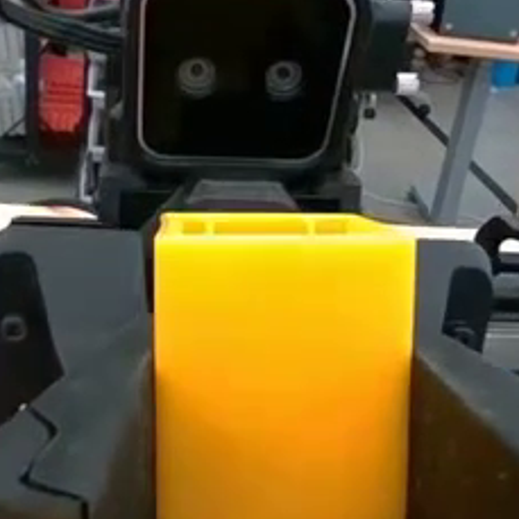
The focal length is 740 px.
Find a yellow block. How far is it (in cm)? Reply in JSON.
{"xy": [279, 284], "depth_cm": 8.4}
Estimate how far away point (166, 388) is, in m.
0.09
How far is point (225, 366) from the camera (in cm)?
8.5
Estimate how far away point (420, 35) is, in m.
2.14
